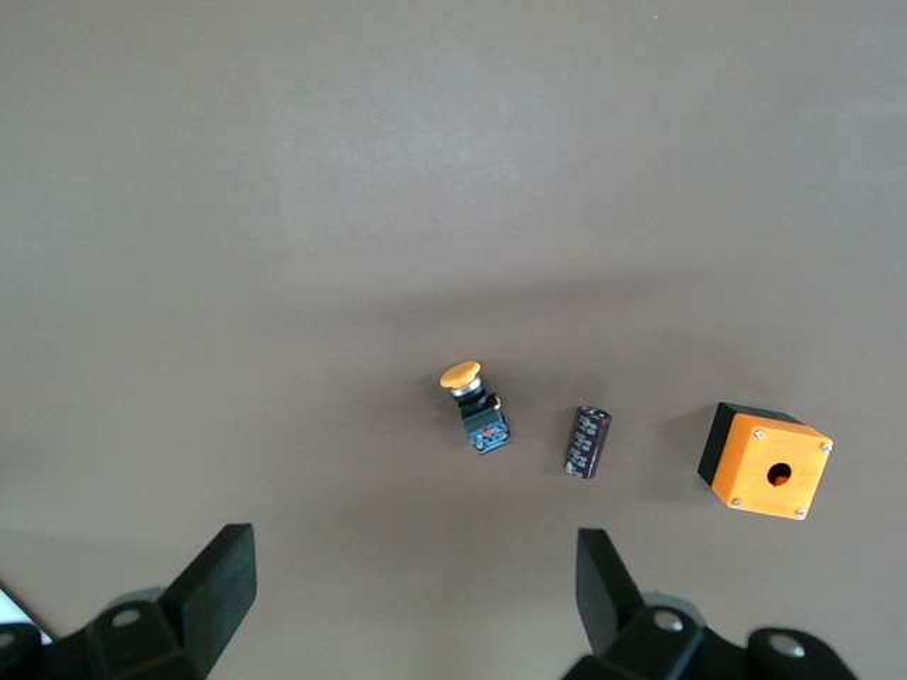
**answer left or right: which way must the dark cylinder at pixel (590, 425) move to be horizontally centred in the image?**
Left

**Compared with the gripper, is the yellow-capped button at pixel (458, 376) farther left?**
No

